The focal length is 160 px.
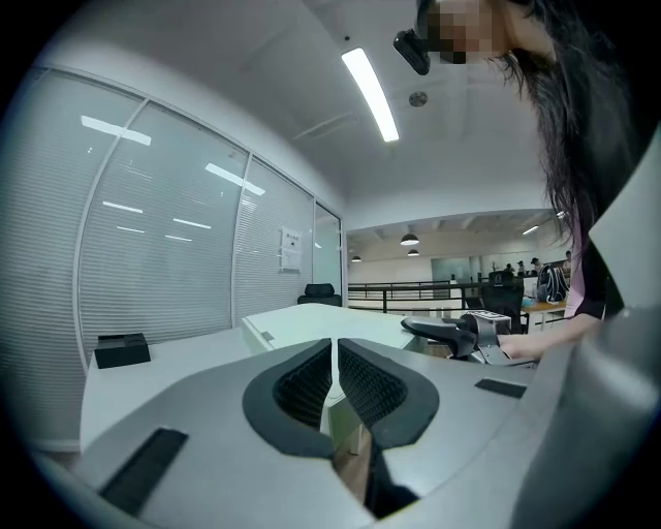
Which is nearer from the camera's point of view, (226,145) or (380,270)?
(226,145)

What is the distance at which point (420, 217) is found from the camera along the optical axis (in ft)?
7.51

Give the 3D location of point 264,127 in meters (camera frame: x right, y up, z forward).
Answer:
(-0.747, 1.537, 1.357)

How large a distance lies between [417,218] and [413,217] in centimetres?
7.0

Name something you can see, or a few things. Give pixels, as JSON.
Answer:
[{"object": "board", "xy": [301, 323]}]

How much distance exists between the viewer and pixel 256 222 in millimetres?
1327

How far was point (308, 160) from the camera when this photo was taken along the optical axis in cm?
204.8

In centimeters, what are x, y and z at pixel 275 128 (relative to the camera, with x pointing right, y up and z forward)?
(-67.8, 164.1, 149.1)

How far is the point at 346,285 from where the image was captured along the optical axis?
9.262ft

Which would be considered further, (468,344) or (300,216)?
(300,216)

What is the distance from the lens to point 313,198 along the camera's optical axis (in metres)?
2.12

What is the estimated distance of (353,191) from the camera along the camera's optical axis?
2949mm

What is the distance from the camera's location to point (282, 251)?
62.33 inches

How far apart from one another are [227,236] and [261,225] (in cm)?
36.0

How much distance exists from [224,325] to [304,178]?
1.93 meters

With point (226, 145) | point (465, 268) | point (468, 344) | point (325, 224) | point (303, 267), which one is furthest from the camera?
point (465, 268)

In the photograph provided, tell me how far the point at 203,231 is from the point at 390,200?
2704mm

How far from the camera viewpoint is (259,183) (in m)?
1.36
